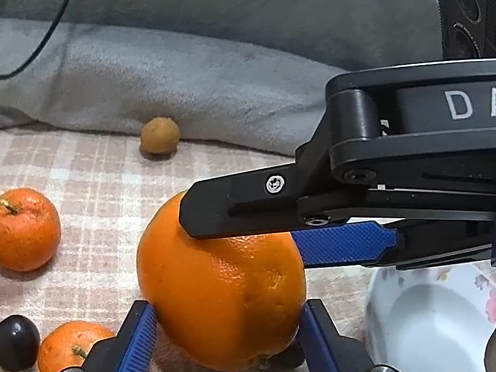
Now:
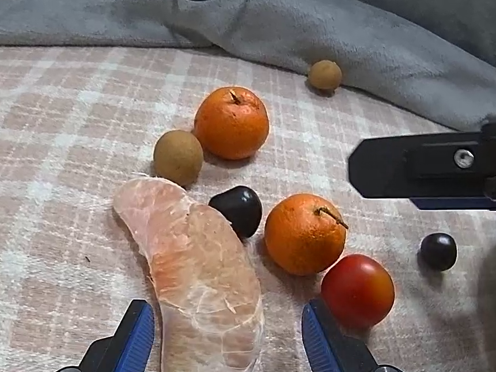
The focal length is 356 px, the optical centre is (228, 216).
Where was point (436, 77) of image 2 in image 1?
[308, 109]
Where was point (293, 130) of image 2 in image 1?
[108, 217]
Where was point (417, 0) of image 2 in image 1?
[280, 22]
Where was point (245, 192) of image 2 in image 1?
[16, 323]
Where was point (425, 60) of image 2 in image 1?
[292, 92]
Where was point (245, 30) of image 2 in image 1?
[65, 99]
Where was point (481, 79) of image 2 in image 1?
hidden
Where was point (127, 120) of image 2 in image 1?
out of view
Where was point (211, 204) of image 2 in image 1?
out of view
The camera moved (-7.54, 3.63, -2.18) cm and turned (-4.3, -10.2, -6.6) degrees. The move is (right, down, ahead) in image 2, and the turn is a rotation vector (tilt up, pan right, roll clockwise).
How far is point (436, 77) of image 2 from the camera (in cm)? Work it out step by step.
Same point in image 1: (308, 109)
Lens distortion: too large to triangulate
Depth ≈ 29.0 cm
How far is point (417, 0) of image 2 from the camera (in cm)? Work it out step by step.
Same point in image 1: (280, 22)
Lens distortion: too large to triangulate
Depth ≈ 26.3 cm
